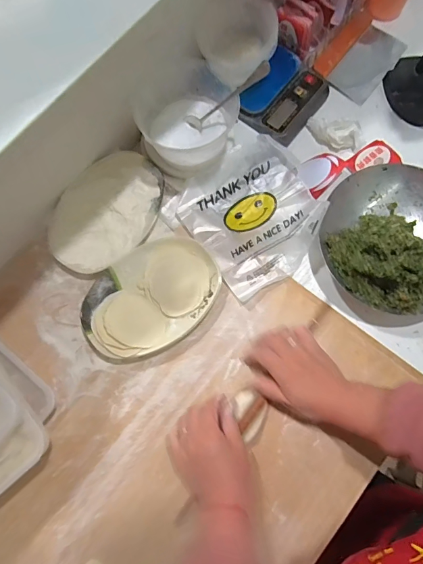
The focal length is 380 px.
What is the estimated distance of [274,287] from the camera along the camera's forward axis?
0.556 meters

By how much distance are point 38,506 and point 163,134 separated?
537mm

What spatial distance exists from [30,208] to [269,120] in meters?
0.387

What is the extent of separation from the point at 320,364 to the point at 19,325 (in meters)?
0.422

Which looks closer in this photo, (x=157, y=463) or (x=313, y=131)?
(x=157, y=463)

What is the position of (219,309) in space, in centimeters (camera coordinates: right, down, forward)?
(1.1, 3.9, 54.9)

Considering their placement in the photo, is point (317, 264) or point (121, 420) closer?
point (121, 420)

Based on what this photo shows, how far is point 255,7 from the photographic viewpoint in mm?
570

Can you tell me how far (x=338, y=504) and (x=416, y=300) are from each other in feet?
0.943

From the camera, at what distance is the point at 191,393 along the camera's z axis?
0.525 metres

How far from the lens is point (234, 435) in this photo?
47.3 cm

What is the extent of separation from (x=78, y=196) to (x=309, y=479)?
1.675 feet

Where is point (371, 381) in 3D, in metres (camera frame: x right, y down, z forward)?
(0.214, 0.133, 0.508)

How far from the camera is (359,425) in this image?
1.397 feet

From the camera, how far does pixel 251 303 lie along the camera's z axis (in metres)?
0.547

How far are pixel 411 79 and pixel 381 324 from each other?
1.369 ft

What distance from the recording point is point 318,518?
481 millimetres

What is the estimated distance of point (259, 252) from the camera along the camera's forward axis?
56.6 cm

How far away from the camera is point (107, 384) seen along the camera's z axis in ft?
1.755

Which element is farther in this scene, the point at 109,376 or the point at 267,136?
the point at 267,136

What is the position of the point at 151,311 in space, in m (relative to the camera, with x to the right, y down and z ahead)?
(-0.083, 0.041, 0.539)
